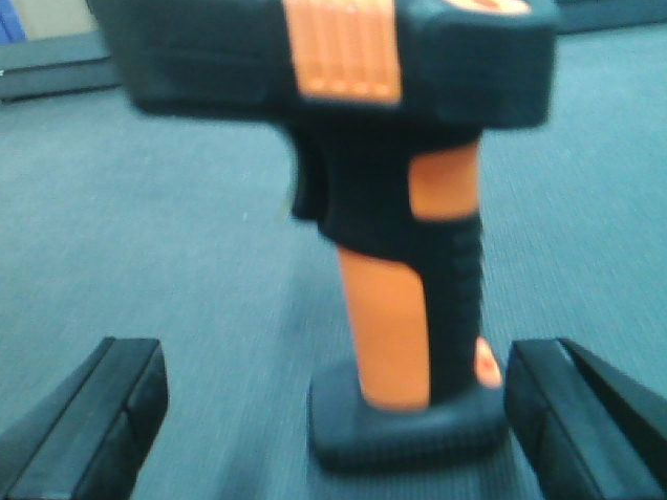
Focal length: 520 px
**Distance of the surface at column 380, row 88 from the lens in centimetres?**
12 cm

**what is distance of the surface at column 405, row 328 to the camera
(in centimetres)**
17 cm

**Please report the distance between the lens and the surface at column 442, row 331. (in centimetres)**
17 cm

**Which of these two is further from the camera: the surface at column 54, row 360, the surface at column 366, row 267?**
the surface at column 54, row 360

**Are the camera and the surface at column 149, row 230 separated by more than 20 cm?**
yes

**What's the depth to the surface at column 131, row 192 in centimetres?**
45 cm

